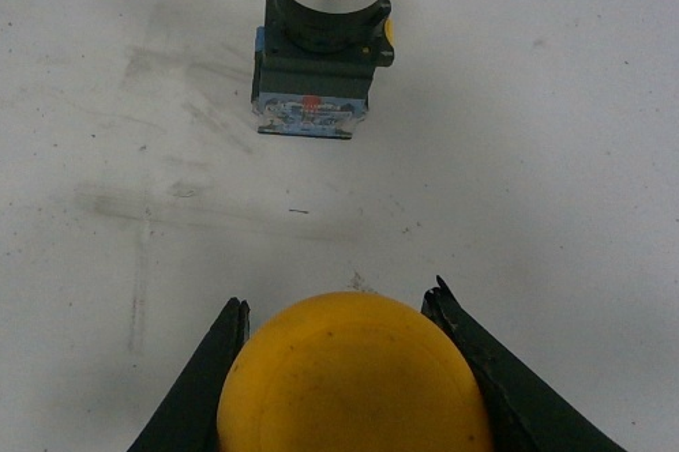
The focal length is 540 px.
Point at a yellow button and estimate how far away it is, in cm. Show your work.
Pixel: (349, 405)
Endpoints: (221, 398), (480, 398)
Size in the image = 480 - 221 = 259 px
Actual size ≈ 3.5 cm
Distance from the camera = focal length · actual size / size in the image = 540 · 3.5 / 259 = 7.3 cm
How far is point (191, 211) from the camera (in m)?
0.169
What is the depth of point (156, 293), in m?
0.158
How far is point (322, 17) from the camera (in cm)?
13.1
